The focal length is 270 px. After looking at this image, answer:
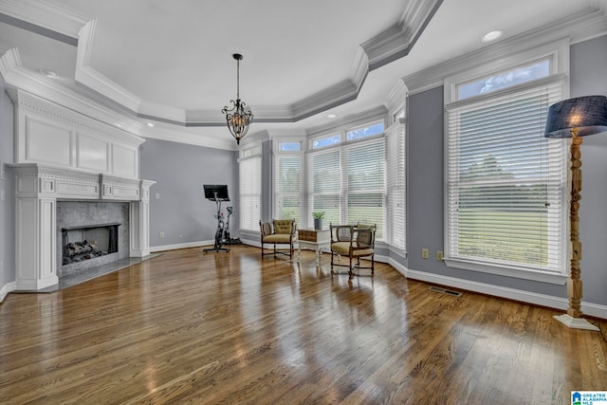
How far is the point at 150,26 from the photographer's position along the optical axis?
3.13 meters

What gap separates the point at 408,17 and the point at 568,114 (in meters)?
1.83

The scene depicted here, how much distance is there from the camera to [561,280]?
274 centimetres

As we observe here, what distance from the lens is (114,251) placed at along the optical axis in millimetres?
5320

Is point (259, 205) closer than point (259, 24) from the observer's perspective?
No

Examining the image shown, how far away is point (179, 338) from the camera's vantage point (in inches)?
89.1

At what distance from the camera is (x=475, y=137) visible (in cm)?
331

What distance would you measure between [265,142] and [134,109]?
2.85 m

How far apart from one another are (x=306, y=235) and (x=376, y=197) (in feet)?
4.97

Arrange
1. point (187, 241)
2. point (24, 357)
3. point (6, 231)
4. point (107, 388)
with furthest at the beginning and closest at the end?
point (187, 241), point (6, 231), point (24, 357), point (107, 388)

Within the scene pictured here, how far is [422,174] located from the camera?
3820 millimetres

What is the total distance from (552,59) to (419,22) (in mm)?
1428

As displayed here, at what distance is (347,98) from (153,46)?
9.91ft

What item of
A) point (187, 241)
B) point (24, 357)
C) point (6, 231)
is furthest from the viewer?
point (187, 241)

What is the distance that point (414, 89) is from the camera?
3852 millimetres

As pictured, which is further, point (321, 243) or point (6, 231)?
point (321, 243)

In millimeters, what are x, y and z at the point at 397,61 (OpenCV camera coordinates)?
(1201, -1799, 3412)

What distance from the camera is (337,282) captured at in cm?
385

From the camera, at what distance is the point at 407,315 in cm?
269

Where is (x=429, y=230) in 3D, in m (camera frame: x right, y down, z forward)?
(1.76, 0.40, 3.75)

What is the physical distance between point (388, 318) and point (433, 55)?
123 inches

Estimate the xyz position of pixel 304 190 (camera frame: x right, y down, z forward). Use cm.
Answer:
(3, -30, 645)
